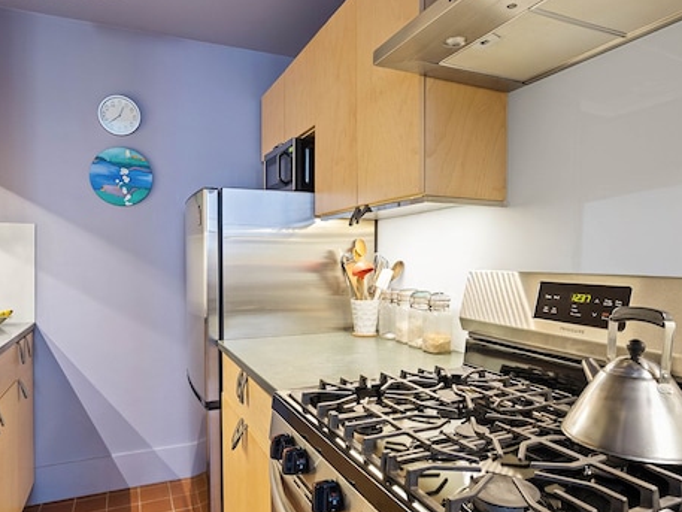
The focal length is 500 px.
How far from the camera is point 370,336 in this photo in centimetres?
211

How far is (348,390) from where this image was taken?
3.93 ft

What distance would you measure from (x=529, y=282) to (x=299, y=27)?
200cm

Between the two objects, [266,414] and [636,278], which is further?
[266,414]

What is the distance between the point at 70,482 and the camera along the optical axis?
2.57m

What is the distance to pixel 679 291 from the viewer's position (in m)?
0.98

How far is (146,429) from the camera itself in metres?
2.73

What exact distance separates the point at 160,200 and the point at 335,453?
2.20 metres

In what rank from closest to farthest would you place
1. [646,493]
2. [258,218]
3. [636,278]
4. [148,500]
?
[646,493]
[636,278]
[258,218]
[148,500]

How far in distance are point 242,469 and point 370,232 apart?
3.72 feet

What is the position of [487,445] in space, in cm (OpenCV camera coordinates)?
(25, 33, 86)

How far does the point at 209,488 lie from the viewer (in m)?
2.07

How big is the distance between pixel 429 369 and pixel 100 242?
1.96 m

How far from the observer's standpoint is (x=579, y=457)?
30.4 inches

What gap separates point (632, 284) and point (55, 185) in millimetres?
2609

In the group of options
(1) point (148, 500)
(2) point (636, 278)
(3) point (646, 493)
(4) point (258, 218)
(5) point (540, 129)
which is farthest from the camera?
(1) point (148, 500)

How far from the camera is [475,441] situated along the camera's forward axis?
874mm

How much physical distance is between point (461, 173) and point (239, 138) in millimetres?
1825

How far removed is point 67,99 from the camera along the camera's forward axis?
102 inches

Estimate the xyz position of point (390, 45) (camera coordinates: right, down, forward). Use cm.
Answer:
(12, -51, 120)

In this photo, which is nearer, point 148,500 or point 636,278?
point 636,278

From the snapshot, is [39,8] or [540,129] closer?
[540,129]

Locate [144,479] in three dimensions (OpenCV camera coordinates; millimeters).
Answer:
(-1064, 1210, 2708)
